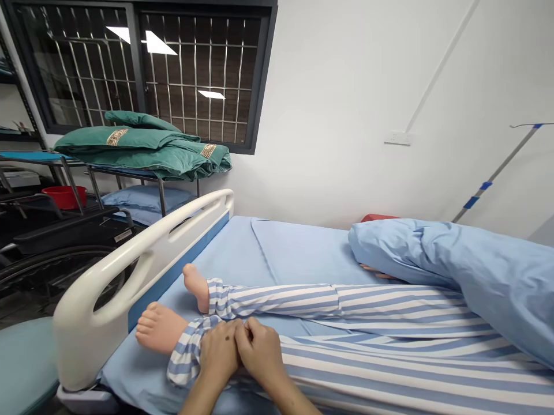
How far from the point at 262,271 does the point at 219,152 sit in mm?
976

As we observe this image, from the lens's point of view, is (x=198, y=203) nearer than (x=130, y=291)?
No

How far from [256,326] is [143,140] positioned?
1152mm

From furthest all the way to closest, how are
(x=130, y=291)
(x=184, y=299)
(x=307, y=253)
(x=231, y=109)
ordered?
(x=231, y=109) → (x=307, y=253) → (x=184, y=299) → (x=130, y=291)

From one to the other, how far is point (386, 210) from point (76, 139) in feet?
6.885

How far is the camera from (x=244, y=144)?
132.5 centimetres

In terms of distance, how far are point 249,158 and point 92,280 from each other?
1.276 metres

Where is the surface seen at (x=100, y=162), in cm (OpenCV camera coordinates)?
(-112.5, -38.4, 103.3)

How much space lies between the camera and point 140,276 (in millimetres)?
386

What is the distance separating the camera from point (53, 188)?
1472 mm

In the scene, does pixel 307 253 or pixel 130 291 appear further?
pixel 307 253

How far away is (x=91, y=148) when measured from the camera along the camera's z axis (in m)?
0.963

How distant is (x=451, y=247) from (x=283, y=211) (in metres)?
0.958

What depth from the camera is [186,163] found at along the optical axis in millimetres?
950

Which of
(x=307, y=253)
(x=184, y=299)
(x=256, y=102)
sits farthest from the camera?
(x=256, y=102)

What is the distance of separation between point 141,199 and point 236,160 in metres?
0.810

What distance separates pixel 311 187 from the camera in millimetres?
1319

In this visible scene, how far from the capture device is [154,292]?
0.435m

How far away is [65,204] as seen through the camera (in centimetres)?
133.4

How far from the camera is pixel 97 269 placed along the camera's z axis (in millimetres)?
285

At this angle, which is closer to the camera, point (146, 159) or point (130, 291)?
point (130, 291)

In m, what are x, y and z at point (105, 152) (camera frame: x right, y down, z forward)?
(-1.025, -0.436, 0.974)

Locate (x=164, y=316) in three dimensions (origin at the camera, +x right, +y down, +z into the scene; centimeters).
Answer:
(-21.0, 27.0, 31.6)
